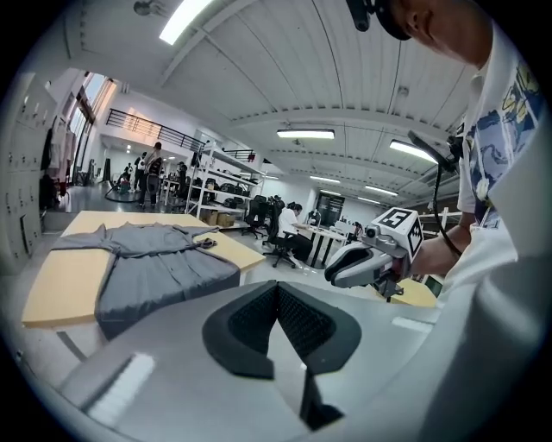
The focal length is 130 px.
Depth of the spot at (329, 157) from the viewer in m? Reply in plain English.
The depth is 3.50 m.

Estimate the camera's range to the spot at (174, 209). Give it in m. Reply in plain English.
Roughly 3.00 m from the viewpoint.

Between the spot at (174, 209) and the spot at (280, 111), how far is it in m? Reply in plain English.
About 3.47 m.

